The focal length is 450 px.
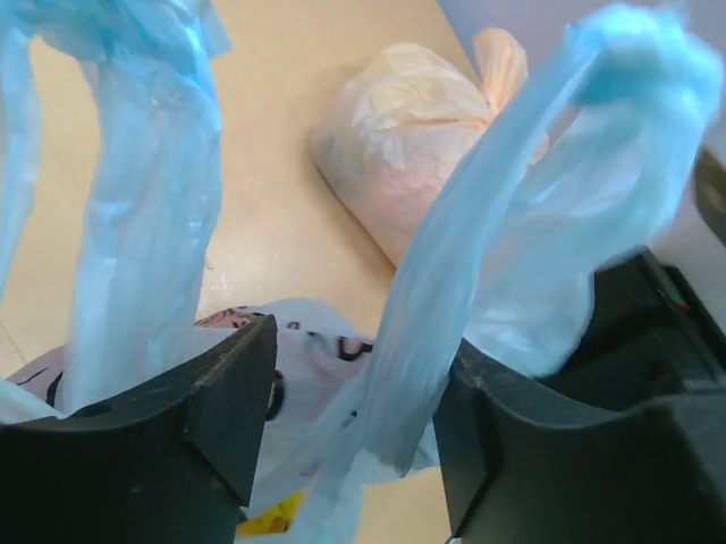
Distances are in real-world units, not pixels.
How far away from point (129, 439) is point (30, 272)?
0.32 meters

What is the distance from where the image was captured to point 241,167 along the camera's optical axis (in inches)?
15.80

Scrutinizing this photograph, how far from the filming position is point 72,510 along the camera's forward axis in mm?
53

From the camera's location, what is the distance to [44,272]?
12.11 inches

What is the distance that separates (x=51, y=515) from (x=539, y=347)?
0.14 m

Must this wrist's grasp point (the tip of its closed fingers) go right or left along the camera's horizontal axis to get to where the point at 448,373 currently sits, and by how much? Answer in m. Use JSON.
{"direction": "right", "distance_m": 0.026}

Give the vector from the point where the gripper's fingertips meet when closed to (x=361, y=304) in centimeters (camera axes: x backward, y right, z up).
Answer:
(-28.2, 0.1, -0.9)

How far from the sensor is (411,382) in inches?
4.62

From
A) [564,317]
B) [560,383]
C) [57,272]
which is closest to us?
[564,317]

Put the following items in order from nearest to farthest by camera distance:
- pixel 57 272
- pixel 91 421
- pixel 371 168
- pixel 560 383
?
pixel 91 421 < pixel 560 383 < pixel 57 272 < pixel 371 168

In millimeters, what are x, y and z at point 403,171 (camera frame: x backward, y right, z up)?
(-381, 32, 92)

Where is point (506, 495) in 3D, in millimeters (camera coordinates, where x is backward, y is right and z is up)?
(-68, 22, -34)

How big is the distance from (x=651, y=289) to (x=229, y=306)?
0.30 meters

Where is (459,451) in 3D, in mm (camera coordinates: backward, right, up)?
(-98, 21, -38)

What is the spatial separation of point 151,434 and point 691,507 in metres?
0.07

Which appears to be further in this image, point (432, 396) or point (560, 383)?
point (560, 383)

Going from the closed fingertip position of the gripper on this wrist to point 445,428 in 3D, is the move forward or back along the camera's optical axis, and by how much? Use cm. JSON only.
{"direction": "back", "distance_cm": 3.4}

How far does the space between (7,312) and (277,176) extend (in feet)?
0.76

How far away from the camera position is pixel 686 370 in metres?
0.13

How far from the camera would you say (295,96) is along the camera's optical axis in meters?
0.45

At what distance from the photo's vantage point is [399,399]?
0.393 feet

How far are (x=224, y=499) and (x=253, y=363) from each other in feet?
0.12

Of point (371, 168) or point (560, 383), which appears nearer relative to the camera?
point (560, 383)

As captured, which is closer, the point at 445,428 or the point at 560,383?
the point at 445,428

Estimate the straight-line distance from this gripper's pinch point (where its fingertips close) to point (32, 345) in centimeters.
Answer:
26.4

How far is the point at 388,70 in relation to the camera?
1.288ft

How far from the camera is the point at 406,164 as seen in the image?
14.97 inches
